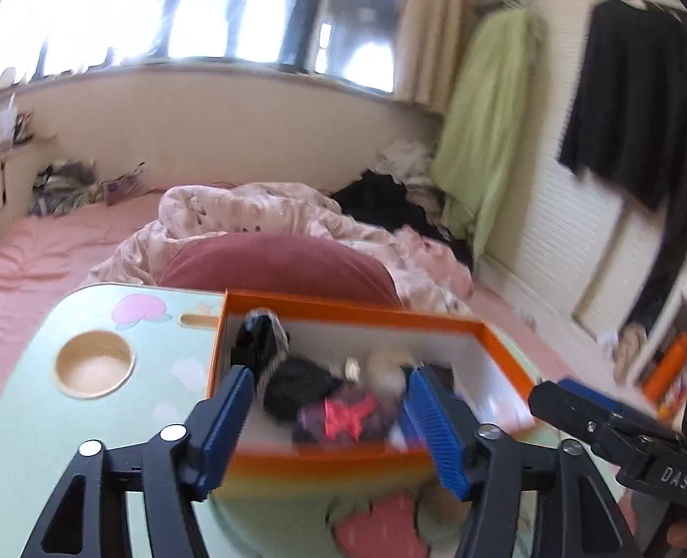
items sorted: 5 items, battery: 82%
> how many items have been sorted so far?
5 items have been sorted so far.
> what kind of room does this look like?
it looks like a bedroom, with a bed by the windows.
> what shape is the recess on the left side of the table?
it's round, like a cup holder.
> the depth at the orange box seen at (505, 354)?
I'd estimate 0.233 m.
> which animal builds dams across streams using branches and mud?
beavers build dams out of branches and mud.
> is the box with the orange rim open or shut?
it's open, with its contents showing.
